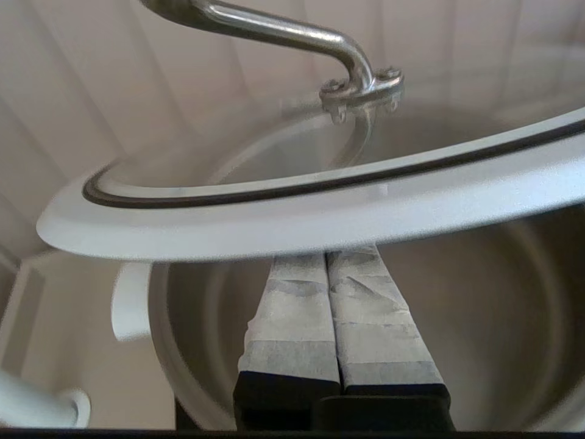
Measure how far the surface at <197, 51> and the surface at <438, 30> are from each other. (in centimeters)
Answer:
roughly 25.0 centimeters
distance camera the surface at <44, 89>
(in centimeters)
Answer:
roughly 37.3 centimeters
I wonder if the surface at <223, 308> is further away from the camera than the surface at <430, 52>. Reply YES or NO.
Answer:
NO
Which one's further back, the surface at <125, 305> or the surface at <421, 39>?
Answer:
the surface at <421, 39>
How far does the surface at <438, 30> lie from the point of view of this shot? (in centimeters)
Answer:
roughly 42.0 centimeters
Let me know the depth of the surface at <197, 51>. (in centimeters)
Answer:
roughly 38.1 centimeters
